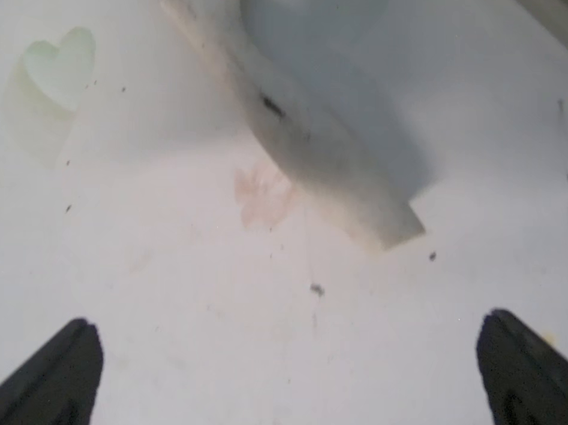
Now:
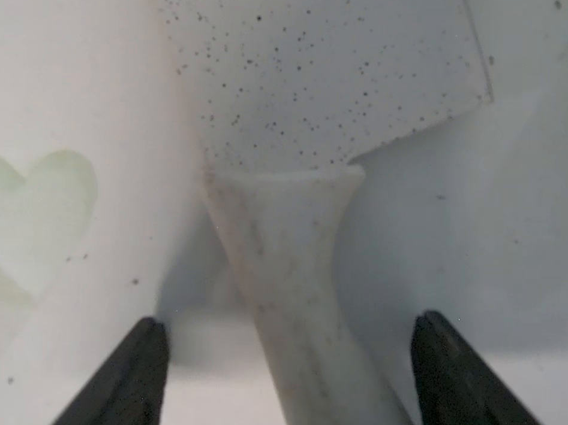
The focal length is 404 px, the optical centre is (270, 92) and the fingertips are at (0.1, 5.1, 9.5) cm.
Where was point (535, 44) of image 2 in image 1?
out of view
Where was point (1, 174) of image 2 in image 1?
[46, 49]
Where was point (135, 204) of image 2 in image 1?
[117, 45]
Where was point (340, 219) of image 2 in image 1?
out of view
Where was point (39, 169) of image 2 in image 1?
[64, 41]
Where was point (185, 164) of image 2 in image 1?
[145, 15]
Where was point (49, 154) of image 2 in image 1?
[68, 31]
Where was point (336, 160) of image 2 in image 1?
out of view
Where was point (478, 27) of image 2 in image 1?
out of view
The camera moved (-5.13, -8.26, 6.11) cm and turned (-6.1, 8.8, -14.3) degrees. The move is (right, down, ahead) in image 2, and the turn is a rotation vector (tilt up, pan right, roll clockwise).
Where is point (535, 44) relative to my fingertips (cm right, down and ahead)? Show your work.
Match in image 1: out of view, so can't triangulate
Depth by eye ≈ 10.4 cm
Right of the camera = (x - centre x) × depth / focal length = (535 - 270) × 10.4 / 404 = 6.8 cm
Down from the camera = (y - centre y) × depth / focal length = (44 - 92) × 10.4 / 404 = -1.2 cm
Offset = (right, down, depth) - fingertips = (6.8, -1.2, 10.4) - (0.1, 5.1, 9.5) = (6.7, -6.3, 0.9) cm
Between the fingers? no
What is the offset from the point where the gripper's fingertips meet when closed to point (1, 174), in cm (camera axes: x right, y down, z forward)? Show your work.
Match in image 1: (46, 49)
Lens distortion: small
Without the rotation = (46, 49) rotated by (6.1, -8.8, 14.3) degrees = (-24, -72)
Parallax in y = -72 - 174 = -246 px
Pixels from centre = -72 - 92 = -164 px
Depth = (focal length × move down - pixels from centre × move ahead) / parallax = (404 × (-8.26) - (-164) × 6.11) / (-246) = (-3337.04 - (-1002.04)) / (-246) = -2335 / (-246) = 9.5 cm
Right of the camera = (x - centre x) × depth / focal length = (1 - 270) × 9.5 / 404 = -6.3 cm
Down from the camera = (y - centre y) × depth / focal length = (174 - 92) × 9.5 / 404 = 1.9 cm
Offset = (right, down, depth) - fingertips = (-6.3, 1.9, 9.5) - (0.1, 5.1, 9.5) = (-6.4, -3.2, 0.0) cm
Between the fingers? no
